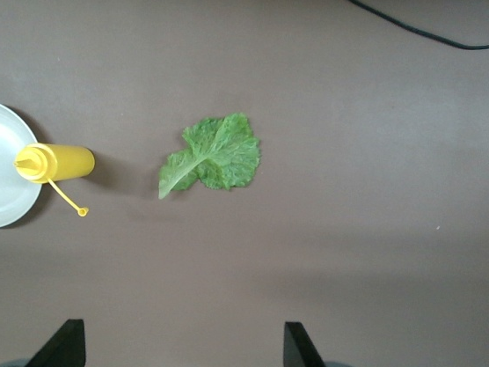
Input: Which side of the translucent yellow squeeze bottle located at (42, 164), right or left, should a spoon go if it must sit between the translucent yellow squeeze bottle located at (42, 164) and the green lettuce leaf in the picture?
Output: right
Input: One person says the green lettuce leaf is left of the translucent yellow squeeze bottle located at (42, 164) in the camera view; another says right. Which word did the mistaken person use: left or right?
Output: left
